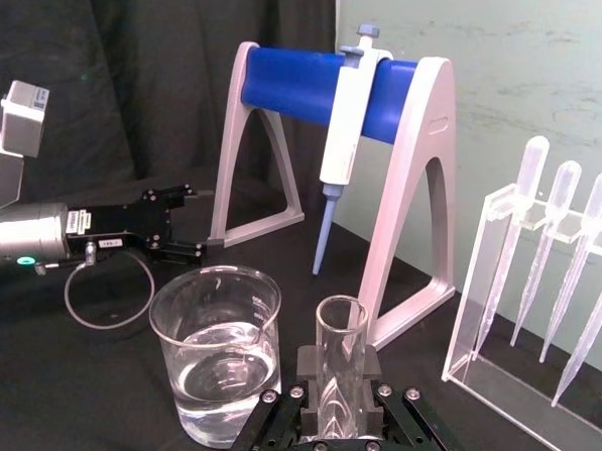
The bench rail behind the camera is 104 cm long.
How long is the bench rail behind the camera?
104 cm

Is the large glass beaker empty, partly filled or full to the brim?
It is partly filled with a clear liquid.

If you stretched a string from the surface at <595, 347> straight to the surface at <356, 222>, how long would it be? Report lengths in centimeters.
57.2 centimeters.

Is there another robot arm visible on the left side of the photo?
Yes, there is.

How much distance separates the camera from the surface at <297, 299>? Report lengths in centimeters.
49.1 centimeters.

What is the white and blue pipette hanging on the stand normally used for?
It is used to measure and transfer small amounts of liquid.

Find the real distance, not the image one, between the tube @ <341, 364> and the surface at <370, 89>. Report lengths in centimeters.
27.5 centimeters.

